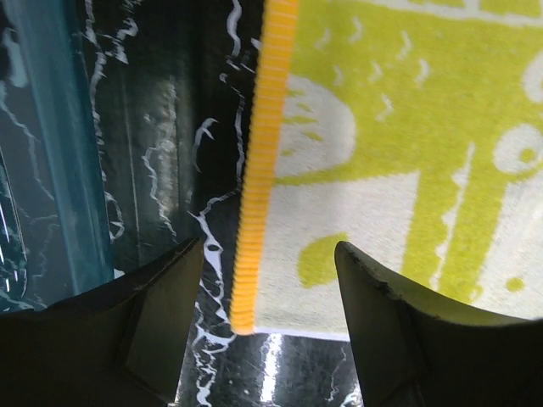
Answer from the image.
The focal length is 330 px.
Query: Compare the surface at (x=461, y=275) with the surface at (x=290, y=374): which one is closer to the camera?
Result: the surface at (x=461, y=275)
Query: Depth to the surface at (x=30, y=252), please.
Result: roughly 7.1 inches
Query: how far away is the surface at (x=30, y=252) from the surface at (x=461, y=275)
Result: roughly 9.8 inches
